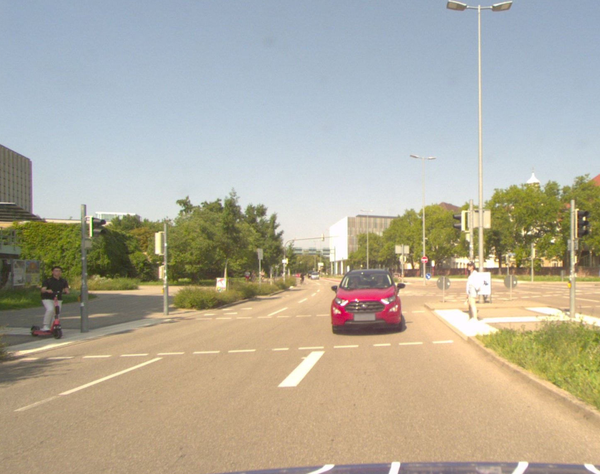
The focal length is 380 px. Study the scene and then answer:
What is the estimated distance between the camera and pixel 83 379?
7271 millimetres

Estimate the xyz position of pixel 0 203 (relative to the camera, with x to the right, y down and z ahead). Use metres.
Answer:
(-36.25, -3.74, 60.15)

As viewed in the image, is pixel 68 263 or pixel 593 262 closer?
pixel 68 263

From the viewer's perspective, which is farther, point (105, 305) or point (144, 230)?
point (144, 230)

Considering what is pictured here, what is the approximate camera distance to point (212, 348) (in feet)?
30.5

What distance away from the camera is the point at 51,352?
1004 centimetres

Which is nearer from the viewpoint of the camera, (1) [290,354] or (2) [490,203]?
(1) [290,354]

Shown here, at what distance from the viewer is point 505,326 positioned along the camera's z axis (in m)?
9.23

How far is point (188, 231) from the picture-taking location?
40.6 meters

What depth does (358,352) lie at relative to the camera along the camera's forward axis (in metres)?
7.62

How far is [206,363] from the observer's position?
25.4 ft

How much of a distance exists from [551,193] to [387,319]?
7198 centimetres

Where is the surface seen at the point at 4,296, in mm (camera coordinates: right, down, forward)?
(-12555, 2846, 20595)

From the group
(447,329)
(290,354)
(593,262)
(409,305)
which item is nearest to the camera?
(290,354)

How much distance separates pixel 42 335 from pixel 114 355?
2.87 m

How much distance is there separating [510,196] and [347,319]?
71173 millimetres

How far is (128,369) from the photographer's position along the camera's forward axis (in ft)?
25.7

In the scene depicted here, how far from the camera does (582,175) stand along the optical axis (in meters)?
57.8

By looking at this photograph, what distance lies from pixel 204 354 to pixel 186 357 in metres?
0.34

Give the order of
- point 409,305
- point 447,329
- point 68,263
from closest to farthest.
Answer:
point 447,329 → point 409,305 → point 68,263

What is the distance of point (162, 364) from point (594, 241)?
229ft

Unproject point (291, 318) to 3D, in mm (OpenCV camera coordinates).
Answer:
(-174, 3007, 14133)

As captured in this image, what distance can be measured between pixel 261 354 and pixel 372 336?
2780mm
